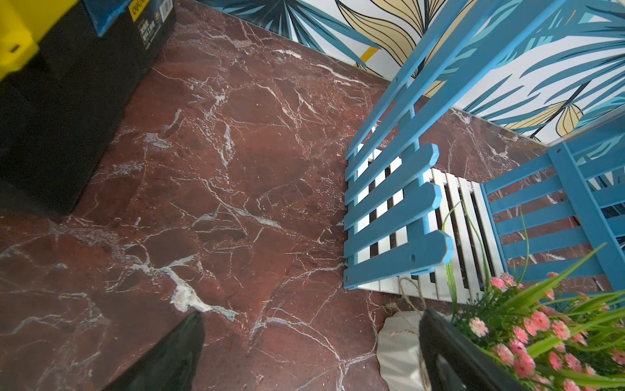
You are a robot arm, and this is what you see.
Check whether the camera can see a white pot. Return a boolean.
true
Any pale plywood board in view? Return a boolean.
false
